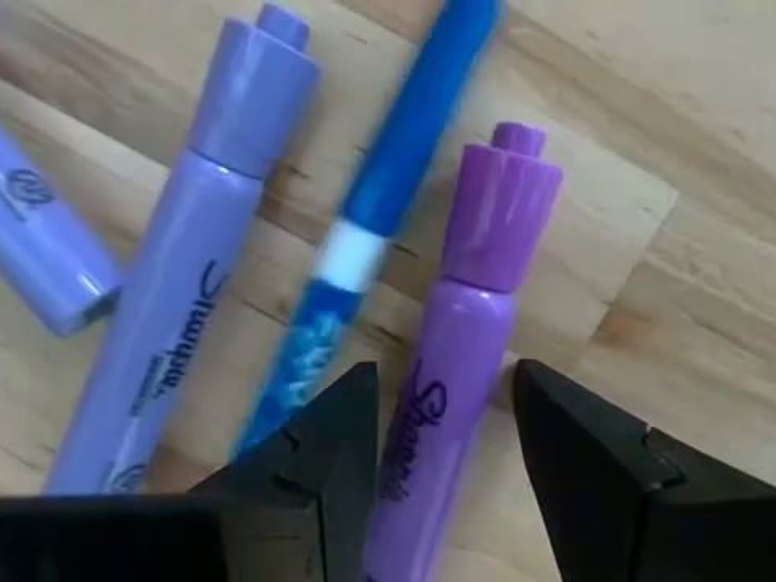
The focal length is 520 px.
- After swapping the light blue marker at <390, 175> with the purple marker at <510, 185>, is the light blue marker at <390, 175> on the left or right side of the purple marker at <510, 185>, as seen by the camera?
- Right
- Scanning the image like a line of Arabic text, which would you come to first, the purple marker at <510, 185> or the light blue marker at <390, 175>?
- The purple marker
